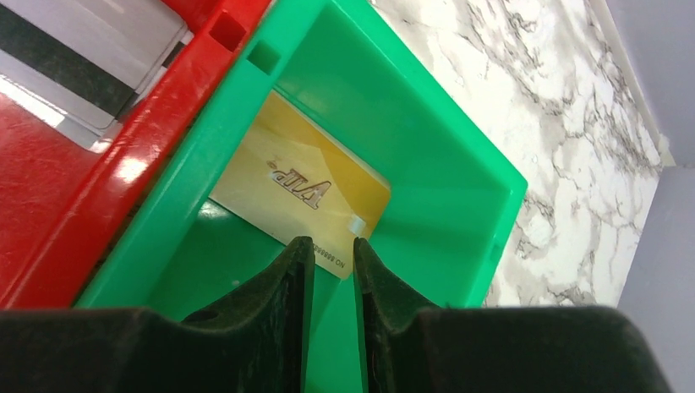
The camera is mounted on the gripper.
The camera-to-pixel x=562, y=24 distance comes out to 12.1 inches.
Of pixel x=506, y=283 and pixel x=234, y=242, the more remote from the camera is pixel x=506, y=283.
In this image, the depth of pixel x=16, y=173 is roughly 4.7 inches.
